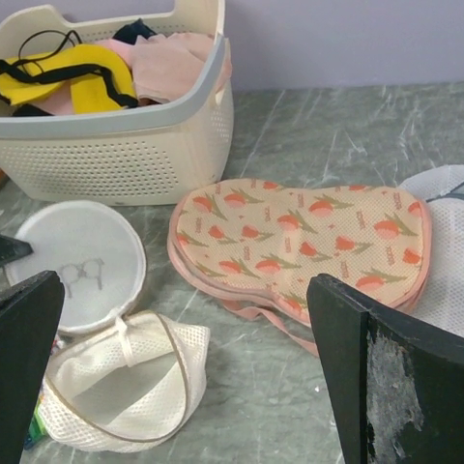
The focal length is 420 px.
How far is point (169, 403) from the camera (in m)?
0.410
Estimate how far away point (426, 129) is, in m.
0.616
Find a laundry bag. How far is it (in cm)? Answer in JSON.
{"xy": [262, 234], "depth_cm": 55.1}
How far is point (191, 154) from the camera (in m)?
0.536
